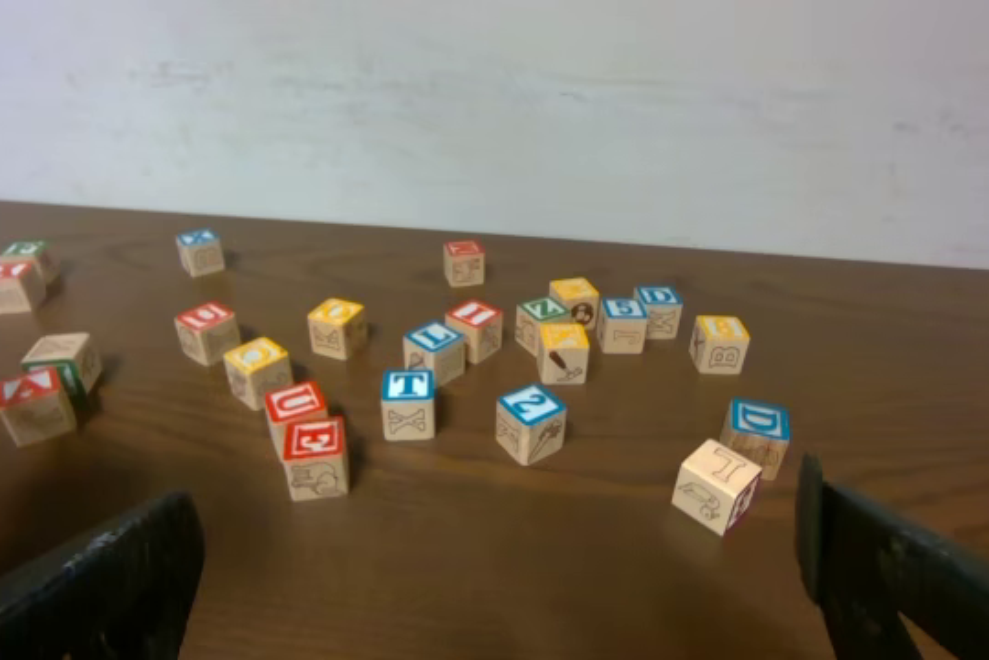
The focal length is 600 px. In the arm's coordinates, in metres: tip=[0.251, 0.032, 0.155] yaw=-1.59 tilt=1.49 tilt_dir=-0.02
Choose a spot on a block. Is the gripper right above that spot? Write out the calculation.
Block: pixel (717, 473)
Going straight down, the gripper lands: below the picture
Error right in the picture ~ 0.111 m
Error up in the picture ~ 0.160 m
Picture right, in the arm's axes = (cos(yaw), sin(yaw)) = (cos(-1.59), sin(-1.59)) = (-0.019, -1.000)
Picture up, in the arm's axes = (-sin(yaw), cos(yaw)) = (1.000, -0.019)
Move = error right * picture right + error up * picture up = 0.111 * (-0.019, -1.000) + 0.160 * (1.000, -0.019) = (0.158, -0.114) m
Goal = tip + move = (0.251, 0.032) + (0.158, -0.114) = (0.409, -0.082) m
Length of the move = sqrt(0.158**2 + (-0.114)**2) = 0.195 m
Lined up (within 0.02 m)? 0.195 >= 0.02, so no
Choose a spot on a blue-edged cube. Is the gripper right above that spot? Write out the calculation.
Blue-edged cube: pixel (753, 437)
Going straight down, the gripper lands: below the picture
Error right in the picture ~ 0.140 m
Error up in the picture ~ 0.189 m
Picture right, in the arm's axes = (cos(yaw), sin(yaw)) = (cos(-1.59), sin(-1.59)) = (-0.019, -1.000)
Picture up, in the arm's axes = (-sin(yaw), cos(yaw)) = (1.000, -0.019)
Move = error right * picture right + error up * picture up = 0.140 * (-0.019, -1.000) + 0.189 * (1.000, -0.019) = (0.186, -0.144) m
Goal = tip + move = (0.251, 0.032) + (0.186, -0.144) = (0.437, -0.112) m
Length of the move = sqrt(0.186**2 + (-0.144)**2) = 0.235 m
Lined up (within 0.02 m)? 0.235 >= 0.02, so no
